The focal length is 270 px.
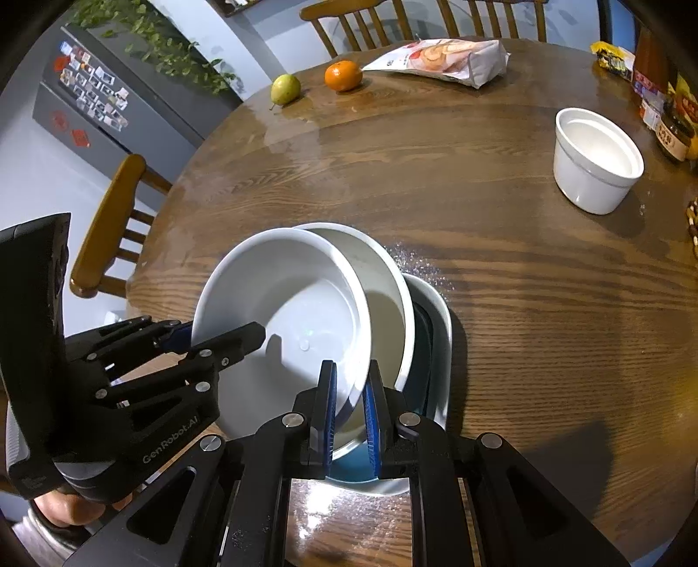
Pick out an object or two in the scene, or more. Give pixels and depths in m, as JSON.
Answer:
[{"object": "held bowl", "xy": [288, 314], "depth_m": 0.171}]

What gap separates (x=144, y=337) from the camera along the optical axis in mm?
127

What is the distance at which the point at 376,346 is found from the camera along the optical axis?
14.9 cm

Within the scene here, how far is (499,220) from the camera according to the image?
18.3 centimetres

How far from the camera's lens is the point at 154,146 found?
2.987 ft

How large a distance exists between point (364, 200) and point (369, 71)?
328 mm

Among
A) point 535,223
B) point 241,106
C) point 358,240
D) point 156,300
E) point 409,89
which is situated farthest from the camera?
point 241,106

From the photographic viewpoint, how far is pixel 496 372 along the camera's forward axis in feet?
0.50

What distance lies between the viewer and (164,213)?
448mm

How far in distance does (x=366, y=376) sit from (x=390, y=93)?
1.240 feet

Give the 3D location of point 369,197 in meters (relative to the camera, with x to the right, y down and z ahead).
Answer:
(0.021, -0.095, 0.240)

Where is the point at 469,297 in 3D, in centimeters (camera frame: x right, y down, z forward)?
(8.6, -0.1, 17.5)

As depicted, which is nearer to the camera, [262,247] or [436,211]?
[262,247]

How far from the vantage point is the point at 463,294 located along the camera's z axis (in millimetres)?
178

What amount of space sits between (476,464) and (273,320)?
14.6 cm

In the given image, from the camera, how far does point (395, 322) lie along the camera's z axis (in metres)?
0.15

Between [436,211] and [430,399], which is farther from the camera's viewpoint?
[436,211]

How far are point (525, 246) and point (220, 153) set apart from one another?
0.52 metres
